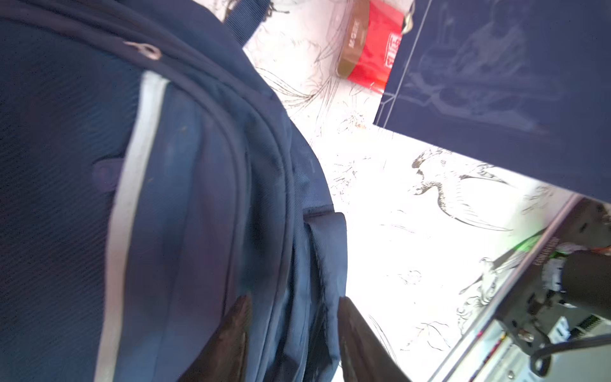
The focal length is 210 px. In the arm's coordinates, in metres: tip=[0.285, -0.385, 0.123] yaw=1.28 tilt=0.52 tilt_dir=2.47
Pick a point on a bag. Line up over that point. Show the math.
Bag: pixel (164, 185)
Spot straight below the gripper: (281, 284)
Gap right in the image ≈ -0.058 m
Gap up in the image ≈ 0.053 m
Image right, in the arm's axes = (cos(yaw), sin(yaw)) = (cos(1.28), sin(1.28)) = (0.287, 0.958)
Image up, in the arm's axes = (-sin(yaw), cos(yaw)) = (-0.958, 0.287)
Move = gap right × image right + gap up × image up = -0.058 × (0.287, 0.958) + 0.053 × (-0.958, 0.287) = (-0.067, -0.040) m
New position = tip + move = (0.285, -0.385) + (-0.067, -0.040) = (0.218, -0.425) m
Distance to move = √((-0.067)² + (-0.040)²) = 0.078 m
Lined up before moving (within 0.02 m)? 0.078 ≥ 0.02, so no
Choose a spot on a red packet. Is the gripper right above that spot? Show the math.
Red packet: pixel (372, 40)
Spot straight below the gripper: (281, 284)
Gap right in the image ≈ 0.101 m
Gap up in the image ≈ 0.184 m
Image right, in the arm's axes = (cos(yaw), sin(yaw)) = (cos(1.28), sin(1.28)) = (0.287, 0.958)
Image up, in the arm's axes = (-sin(yaw), cos(yaw)) = (-0.958, 0.287)
Move = gap right × image right + gap up × image up = 0.101 × (0.287, 0.958) + 0.184 × (-0.958, 0.287) = (-0.147, 0.150) m
New position = tip + move = (0.285, -0.385) + (-0.147, 0.150) = (0.138, -0.235) m
Distance to move = √((-0.147)² + 0.150²) = 0.210 m
Lined up (within 0.02 m)? 0.210 ≥ 0.02, so no
